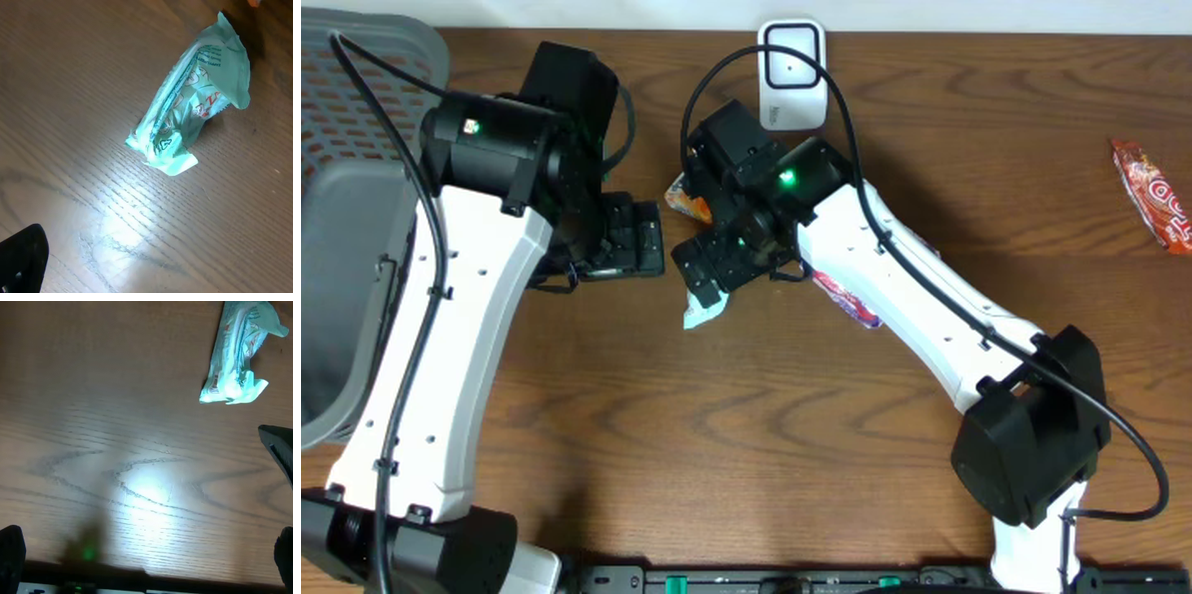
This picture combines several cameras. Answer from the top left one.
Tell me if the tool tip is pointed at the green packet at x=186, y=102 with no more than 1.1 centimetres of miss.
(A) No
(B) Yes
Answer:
(A)
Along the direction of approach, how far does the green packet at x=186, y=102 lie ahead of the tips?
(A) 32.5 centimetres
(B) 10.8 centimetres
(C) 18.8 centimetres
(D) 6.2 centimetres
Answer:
(B)
